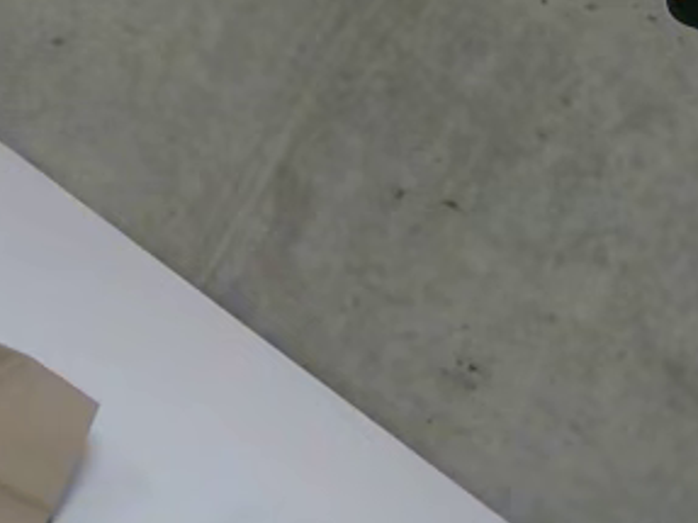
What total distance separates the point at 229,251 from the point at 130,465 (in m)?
0.255

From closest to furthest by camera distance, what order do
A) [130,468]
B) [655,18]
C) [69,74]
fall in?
[130,468] < [655,18] < [69,74]

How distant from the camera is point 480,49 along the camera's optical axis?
664 mm

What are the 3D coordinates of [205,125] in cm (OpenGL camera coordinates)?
(-11.1, 10.5, -73.7)

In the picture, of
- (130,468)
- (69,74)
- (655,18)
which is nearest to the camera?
(130,468)

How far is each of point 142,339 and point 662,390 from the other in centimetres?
35.2

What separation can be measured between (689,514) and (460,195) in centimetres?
26.5

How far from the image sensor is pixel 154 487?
20.26 inches

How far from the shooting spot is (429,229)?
69.1 cm

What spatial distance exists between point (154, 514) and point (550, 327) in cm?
31.0

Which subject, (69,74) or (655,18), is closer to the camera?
(655,18)

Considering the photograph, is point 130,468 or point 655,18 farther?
point 655,18

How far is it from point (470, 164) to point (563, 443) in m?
0.206

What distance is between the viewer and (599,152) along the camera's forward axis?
2.124 feet

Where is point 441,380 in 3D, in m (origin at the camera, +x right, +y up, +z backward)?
(0.066, -0.086, -0.701)

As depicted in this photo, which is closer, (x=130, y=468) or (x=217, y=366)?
(x=130, y=468)

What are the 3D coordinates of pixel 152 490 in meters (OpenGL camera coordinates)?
(-0.106, -0.122, -0.512)

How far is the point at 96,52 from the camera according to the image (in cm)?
76.0

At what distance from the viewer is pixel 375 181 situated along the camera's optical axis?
27.54 inches

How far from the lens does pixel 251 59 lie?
718 millimetres

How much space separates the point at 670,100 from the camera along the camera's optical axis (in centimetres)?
62.8

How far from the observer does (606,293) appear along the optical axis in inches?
25.86

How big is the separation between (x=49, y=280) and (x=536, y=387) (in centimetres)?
34.5
